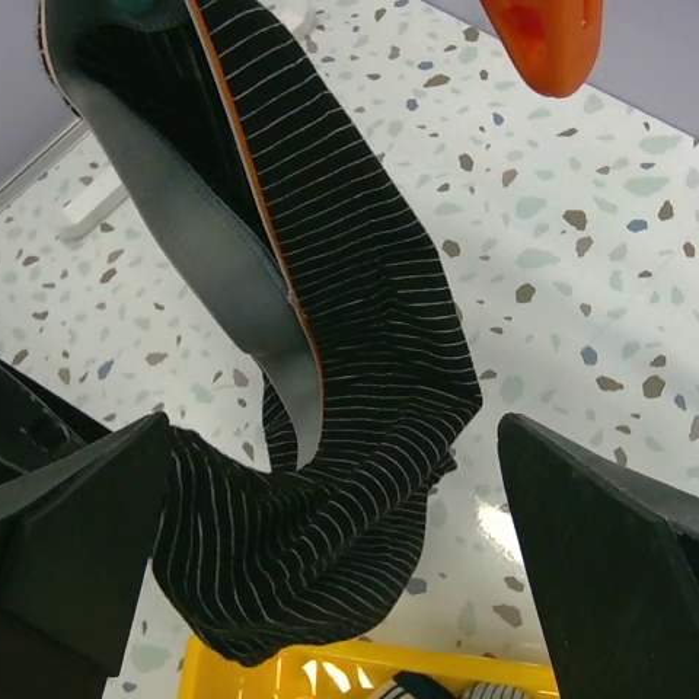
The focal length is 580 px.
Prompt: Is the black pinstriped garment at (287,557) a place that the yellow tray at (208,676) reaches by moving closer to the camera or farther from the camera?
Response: Closer.

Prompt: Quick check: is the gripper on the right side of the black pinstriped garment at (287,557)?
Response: Yes.

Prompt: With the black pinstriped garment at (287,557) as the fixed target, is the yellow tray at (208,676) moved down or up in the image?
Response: Up.

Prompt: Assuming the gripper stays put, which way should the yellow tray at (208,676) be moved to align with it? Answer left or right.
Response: Right.

